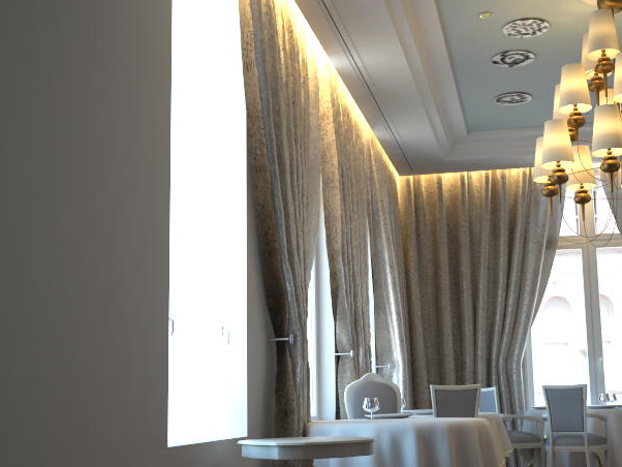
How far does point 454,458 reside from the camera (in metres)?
6.18

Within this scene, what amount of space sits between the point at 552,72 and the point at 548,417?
363cm

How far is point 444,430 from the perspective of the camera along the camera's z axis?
245 inches

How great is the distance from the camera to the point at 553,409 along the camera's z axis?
9542 mm

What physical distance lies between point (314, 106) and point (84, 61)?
13.7 ft

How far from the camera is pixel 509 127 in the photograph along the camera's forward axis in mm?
11390

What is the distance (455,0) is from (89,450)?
17.3 feet

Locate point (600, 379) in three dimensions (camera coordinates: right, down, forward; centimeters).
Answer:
(388, 195, 1203)

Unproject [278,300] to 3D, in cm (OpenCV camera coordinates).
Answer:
(-23, 48, 663)

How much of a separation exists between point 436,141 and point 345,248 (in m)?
2.79

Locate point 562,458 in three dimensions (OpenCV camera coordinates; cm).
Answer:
(286, 255, 1021)

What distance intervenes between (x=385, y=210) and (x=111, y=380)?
7076 millimetres

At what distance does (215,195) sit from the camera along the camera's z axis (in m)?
6.44

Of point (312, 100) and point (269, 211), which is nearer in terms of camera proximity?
point (269, 211)

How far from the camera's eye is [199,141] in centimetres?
653

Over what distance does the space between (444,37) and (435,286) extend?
4.76 m

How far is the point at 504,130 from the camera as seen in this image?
37.6ft

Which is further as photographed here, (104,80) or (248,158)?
(248,158)

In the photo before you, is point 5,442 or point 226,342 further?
point 226,342

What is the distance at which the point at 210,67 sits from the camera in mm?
6615

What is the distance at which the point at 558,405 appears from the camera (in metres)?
9.52

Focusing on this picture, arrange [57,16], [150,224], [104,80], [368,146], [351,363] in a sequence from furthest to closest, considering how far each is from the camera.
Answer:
[368,146] → [351,363] → [150,224] → [104,80] → [57,16]

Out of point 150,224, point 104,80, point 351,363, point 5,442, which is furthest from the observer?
point 351,363
